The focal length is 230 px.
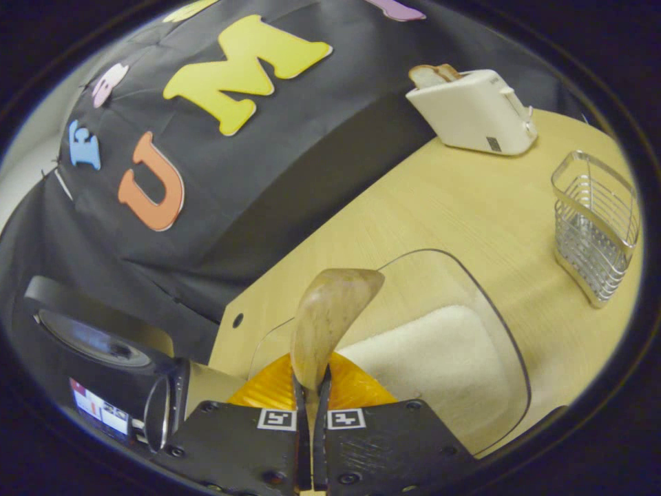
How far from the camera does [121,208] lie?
544 mm

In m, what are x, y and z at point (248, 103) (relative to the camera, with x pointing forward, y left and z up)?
(0.406, 0.176, 0.393)

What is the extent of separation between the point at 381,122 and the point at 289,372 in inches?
22.05

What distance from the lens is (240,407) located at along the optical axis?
0.06 m

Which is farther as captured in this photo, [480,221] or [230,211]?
[230,211]

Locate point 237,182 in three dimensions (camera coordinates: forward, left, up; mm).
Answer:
(539, 237, 200)

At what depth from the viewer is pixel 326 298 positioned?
90 mm

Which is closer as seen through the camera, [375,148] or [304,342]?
[304,342]

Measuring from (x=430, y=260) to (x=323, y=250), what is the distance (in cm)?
27.7

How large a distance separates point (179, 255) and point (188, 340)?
0.46m

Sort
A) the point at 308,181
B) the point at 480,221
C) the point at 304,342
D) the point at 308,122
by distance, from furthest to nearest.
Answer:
the point at 308,181
the point at 308,122
the point at 480,221
the point at 304,342

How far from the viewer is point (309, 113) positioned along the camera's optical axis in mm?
435

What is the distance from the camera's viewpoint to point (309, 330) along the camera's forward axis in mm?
90

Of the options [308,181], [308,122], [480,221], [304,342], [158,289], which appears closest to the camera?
[304,342]

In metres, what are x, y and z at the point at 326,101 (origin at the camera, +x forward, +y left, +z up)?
(0.416, -0.003, 0.378)

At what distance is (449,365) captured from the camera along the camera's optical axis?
15.6cm

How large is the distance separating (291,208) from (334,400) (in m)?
0.57

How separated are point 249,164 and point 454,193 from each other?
461 mm

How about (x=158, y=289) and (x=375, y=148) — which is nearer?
(x=375, y=148)

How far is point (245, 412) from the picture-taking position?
0.188 feet

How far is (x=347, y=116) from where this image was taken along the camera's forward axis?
1.449 ft

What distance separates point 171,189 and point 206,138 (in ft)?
0.70

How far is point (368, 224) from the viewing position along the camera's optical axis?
446mm
